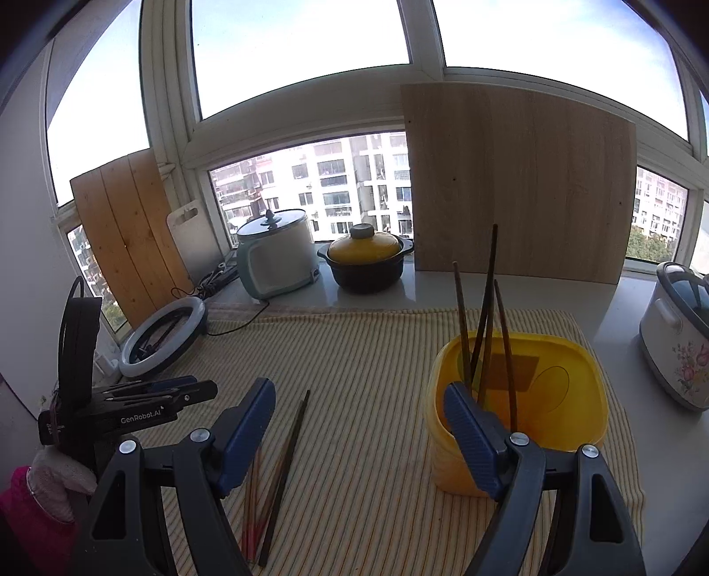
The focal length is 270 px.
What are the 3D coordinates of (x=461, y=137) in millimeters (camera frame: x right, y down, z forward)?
(200, -327, 420)

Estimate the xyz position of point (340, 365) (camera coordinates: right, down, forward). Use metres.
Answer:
(-0.023, 0.084, 0.397)

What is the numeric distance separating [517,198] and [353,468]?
0.55 meters

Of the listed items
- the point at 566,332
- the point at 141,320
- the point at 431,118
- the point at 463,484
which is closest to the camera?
the point at 463,484

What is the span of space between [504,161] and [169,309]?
81.6cm

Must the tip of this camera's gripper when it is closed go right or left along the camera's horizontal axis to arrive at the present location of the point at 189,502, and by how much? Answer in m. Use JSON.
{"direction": "left", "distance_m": 0.043}

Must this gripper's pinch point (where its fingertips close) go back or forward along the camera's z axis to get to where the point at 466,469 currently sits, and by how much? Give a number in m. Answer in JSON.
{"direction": "forward", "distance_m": 0.035}

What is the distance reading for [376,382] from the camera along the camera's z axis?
363 mm

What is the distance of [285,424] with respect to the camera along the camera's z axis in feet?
1.06

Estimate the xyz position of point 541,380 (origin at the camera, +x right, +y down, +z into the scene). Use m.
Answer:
(0.178, 0.070, 0.213)

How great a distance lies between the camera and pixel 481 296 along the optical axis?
0.49m

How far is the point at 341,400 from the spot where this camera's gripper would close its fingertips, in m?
0.23

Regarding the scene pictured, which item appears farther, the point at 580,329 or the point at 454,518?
the point at 580,329

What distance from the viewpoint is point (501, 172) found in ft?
1.42

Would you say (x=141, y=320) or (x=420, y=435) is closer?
(x=420, y=435)

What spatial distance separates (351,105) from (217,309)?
54.4cm

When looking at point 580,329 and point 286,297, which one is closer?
point 580,329

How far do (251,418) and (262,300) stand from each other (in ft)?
1.73

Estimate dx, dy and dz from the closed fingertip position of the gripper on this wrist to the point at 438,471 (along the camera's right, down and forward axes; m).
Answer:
(0.075, 0.115, 0.083)

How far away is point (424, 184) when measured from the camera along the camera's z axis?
0.49 m

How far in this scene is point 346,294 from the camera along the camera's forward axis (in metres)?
0.56

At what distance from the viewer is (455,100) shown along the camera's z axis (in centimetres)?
38.1

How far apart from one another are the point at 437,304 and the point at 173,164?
2.676 feet

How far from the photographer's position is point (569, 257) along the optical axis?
1.544 feet

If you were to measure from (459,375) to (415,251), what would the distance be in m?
0.41

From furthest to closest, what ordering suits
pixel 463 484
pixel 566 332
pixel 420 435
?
pixel 566 332, pixel 420 435, pixel 463 484

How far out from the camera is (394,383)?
356mm
